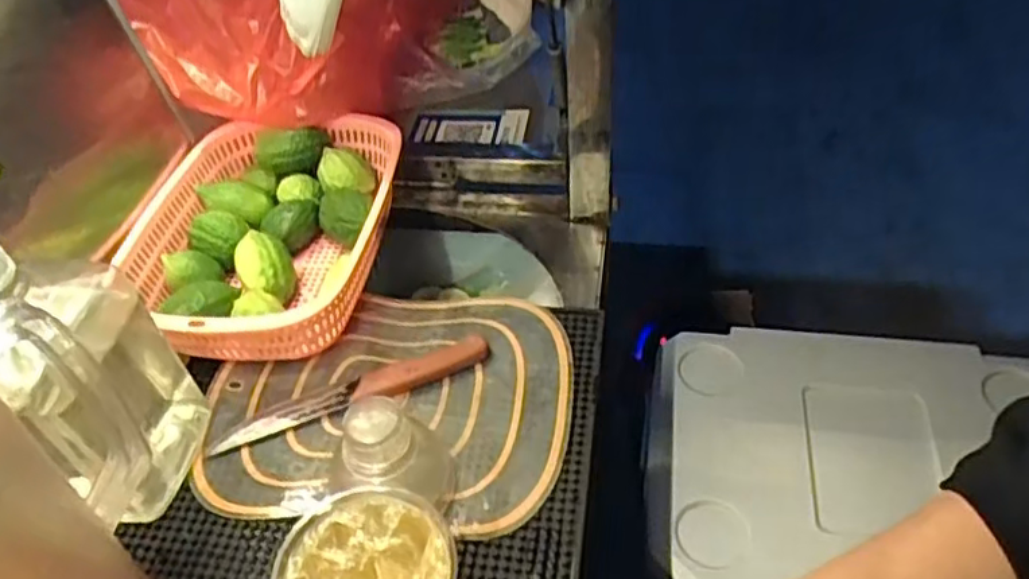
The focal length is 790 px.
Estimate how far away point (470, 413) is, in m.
0.624
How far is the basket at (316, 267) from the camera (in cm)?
72.0
